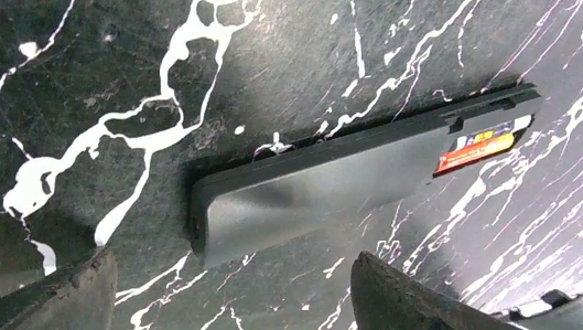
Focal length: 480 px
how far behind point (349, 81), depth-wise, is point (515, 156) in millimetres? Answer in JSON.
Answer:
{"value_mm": 107}
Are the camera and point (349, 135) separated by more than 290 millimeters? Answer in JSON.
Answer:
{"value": false}
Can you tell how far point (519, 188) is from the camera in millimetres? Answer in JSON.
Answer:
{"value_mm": 295}
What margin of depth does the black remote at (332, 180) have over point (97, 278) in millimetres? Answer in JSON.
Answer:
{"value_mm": 34}
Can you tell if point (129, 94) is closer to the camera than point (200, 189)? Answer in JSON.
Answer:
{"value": true}
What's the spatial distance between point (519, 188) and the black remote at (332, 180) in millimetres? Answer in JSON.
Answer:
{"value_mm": 181}
